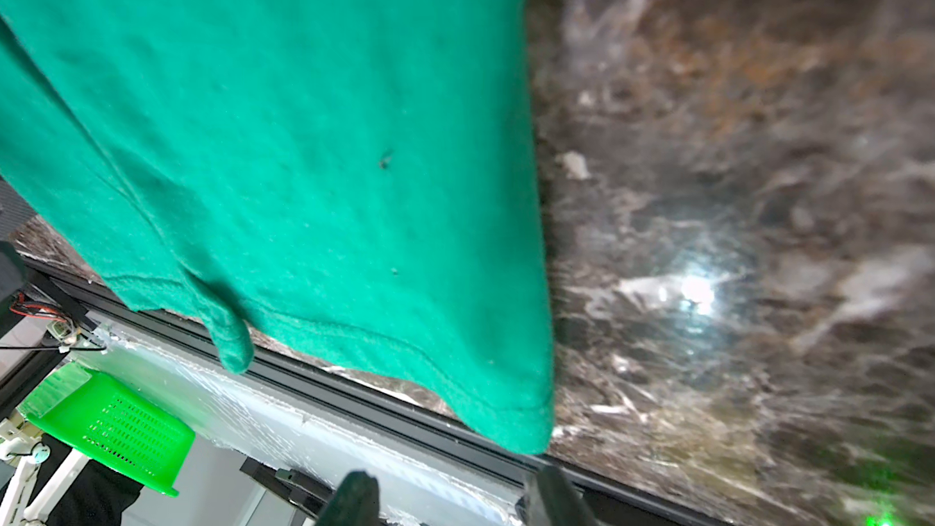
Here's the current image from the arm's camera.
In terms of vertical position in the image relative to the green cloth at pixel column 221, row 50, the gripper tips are further down.
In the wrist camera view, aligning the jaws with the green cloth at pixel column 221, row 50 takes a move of 3.9 cm to the left and 8.3 cm up.
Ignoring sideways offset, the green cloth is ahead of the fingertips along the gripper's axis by 1.5 cm.
